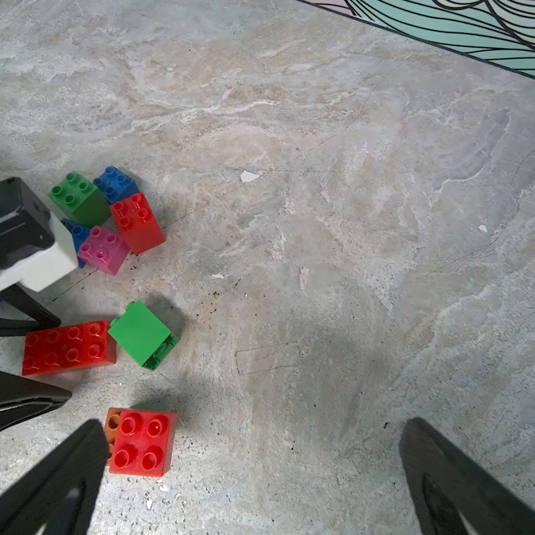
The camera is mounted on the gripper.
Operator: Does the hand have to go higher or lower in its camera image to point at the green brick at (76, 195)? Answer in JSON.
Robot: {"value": "up"}
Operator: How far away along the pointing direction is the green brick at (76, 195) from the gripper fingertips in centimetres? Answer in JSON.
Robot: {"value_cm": 20.1}
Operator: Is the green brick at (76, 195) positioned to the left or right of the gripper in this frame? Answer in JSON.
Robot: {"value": "left"}
